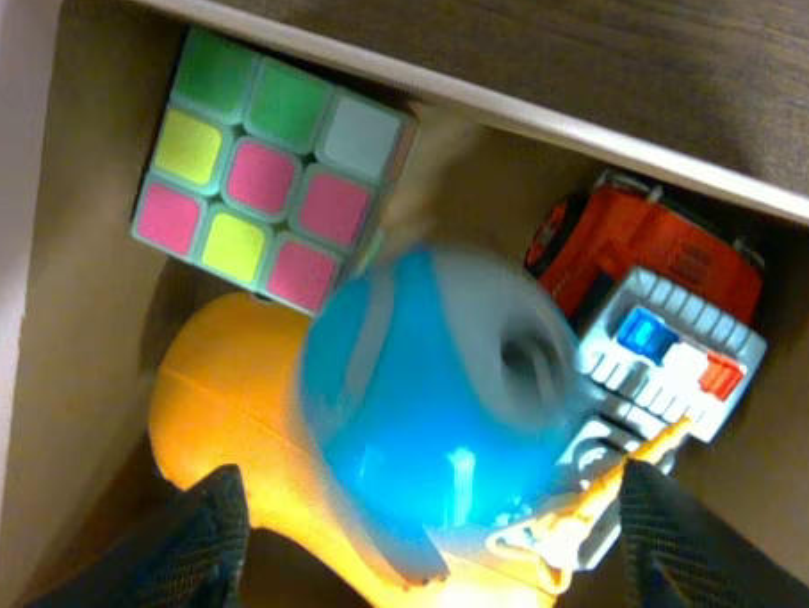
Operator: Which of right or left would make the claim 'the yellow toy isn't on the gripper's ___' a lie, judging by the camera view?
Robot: left
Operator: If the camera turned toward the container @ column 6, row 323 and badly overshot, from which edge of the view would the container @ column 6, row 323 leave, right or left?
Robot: right
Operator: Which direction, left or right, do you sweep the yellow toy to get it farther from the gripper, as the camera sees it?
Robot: left
